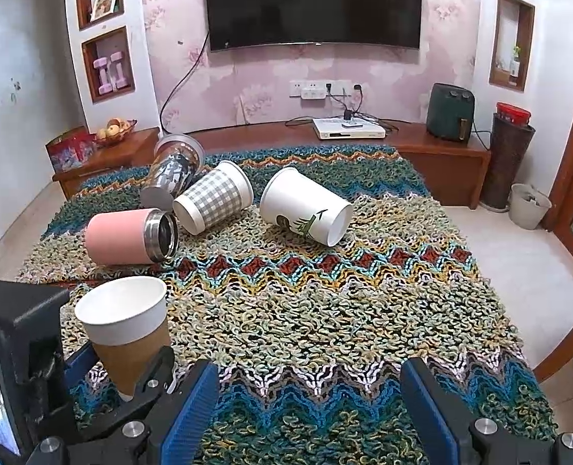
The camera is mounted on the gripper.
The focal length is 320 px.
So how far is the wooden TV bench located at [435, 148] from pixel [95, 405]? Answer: 1557 mm
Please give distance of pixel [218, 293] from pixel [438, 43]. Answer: 1785 mm
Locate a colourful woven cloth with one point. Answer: [358, 308]
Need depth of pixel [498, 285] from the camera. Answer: 1111 mm
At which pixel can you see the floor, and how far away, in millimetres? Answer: [527, 267], 1182 mm
